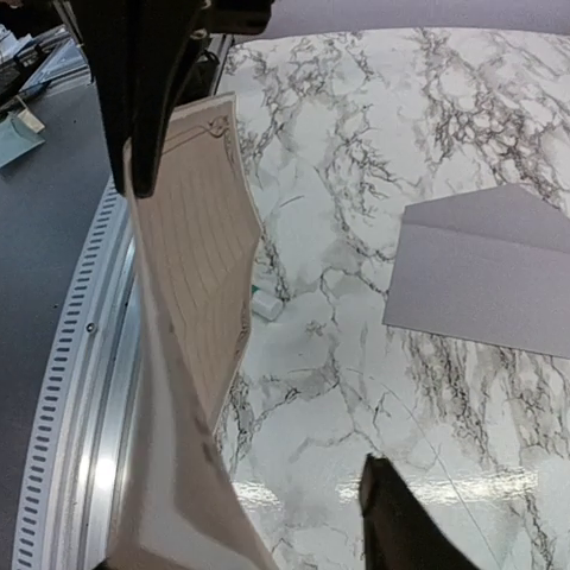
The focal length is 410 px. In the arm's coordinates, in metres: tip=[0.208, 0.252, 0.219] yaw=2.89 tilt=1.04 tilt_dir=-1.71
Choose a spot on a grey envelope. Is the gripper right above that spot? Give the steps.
Grey envelope: at (495, 267)
Where the gripper would land: (323, 507)
Gap right in the image ≈ 0.174 m
Gap up in the image ≈ 0.186 m
Image right, in the arm's axes = (cos(yaw), sin(yaw)) = (cos(2.89), sin(2.89)) = (-0.969, 0.249)
Image up, in the arm's axes = (-sin(yaw), cos(yaw)) = (-0.249, -0.969)
Move = gap right × image right + gap up × image up = 0.174 × (-0.969, 0.249) + 0.186 × (-0.249, -0.969) = (-0.215, -0.137) m
Goal = tip + move = (0.208, 0.252) + (-0.215, -0.137) = (-0.007, 0.115) m
Length of the move = √((-0.215)² + (-0.137)²) = 0.255 m
Lined up (within 0.02 m)? 0.255 ≥ 0.02, so no
